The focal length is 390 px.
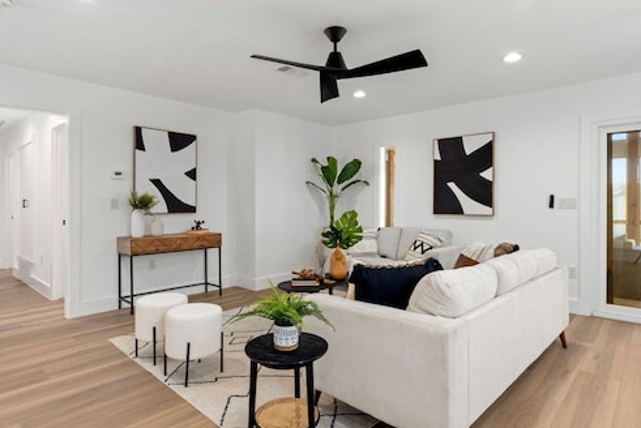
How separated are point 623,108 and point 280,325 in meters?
4.29

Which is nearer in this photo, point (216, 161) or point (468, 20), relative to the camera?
point (468, 20)

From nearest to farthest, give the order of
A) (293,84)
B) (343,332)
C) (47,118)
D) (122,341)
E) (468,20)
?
(343,332)
(468,20)
(122,341)
(293,84)
(47,118)

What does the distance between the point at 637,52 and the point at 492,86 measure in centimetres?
128

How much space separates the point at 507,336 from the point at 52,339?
372 centimetres

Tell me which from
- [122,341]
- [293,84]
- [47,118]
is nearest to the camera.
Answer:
[122,341]

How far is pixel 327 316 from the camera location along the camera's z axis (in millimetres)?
2152

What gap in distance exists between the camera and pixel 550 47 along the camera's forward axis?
332 cm

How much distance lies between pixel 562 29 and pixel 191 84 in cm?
349

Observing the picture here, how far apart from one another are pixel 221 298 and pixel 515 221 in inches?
148

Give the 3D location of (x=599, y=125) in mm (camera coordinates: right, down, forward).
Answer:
(2981, -941, 4249)

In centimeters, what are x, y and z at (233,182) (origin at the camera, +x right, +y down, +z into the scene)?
(-126, -46, 565)

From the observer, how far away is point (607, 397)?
253 centimetres

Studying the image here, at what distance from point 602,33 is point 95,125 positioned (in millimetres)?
4835

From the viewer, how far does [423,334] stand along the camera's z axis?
177cm

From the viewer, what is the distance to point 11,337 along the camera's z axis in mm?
3575

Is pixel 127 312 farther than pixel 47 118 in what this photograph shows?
No

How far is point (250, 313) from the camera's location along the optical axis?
1805mm

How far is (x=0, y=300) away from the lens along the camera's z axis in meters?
4.86

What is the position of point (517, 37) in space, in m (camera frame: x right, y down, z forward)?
(1.55, -1.39, 3.12)

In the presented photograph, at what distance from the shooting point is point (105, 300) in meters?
4.42

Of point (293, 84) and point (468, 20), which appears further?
point (293, 84)

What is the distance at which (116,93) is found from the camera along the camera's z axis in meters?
4.47
